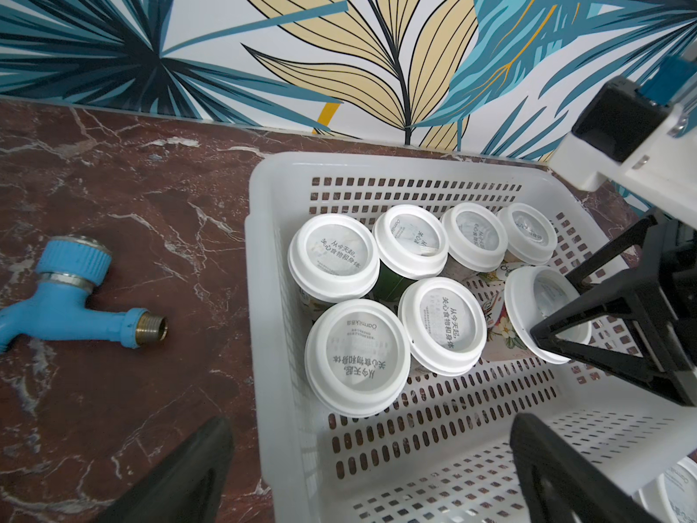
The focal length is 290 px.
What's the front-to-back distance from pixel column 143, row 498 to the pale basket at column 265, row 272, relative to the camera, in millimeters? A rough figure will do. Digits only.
116
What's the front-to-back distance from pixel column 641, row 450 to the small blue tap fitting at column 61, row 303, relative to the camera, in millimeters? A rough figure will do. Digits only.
41
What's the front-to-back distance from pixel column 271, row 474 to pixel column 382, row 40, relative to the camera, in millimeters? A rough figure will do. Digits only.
244
